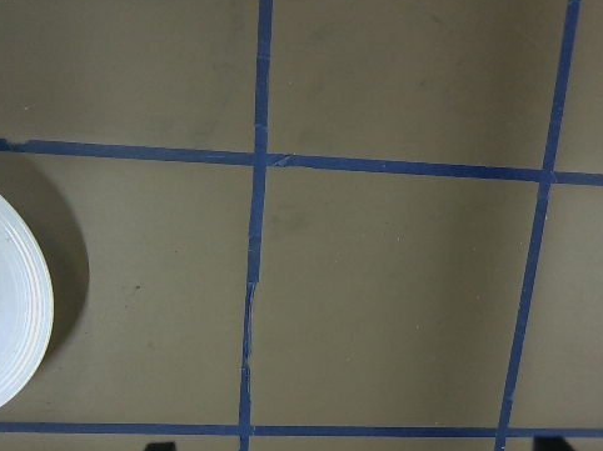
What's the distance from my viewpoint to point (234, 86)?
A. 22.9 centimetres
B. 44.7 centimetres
B. 44.7 centimetres

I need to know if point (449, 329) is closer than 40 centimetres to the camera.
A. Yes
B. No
B. No

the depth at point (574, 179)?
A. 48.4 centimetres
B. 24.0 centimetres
A. 48.4 centimetres

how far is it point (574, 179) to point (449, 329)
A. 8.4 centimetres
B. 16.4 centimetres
B. 16.4 centimetres

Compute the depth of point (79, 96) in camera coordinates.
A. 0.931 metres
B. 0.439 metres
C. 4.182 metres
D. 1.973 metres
B. 0.439 metres

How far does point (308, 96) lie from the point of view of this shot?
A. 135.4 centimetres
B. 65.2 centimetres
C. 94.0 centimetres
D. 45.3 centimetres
D. 45.3 centimetres

